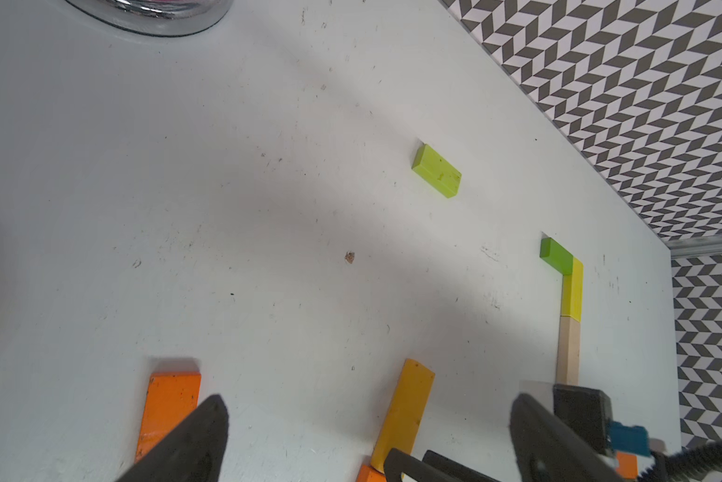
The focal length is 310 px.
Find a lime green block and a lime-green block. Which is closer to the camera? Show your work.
Lime green block: at (439, 173), depth ≈ 36.4 cm
Lime-green block: at (557, 257), depth ≈ 46.0 cm
Comparison: 36.4 < 46.0
Closer: lime green block
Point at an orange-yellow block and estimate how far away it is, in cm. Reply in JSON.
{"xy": [398, 432], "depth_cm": 27.9}
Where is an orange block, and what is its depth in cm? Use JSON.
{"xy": [174, 389], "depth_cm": 20.3}
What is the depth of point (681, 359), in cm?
68.1
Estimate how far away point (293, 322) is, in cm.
26.1
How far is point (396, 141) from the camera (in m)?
0.359
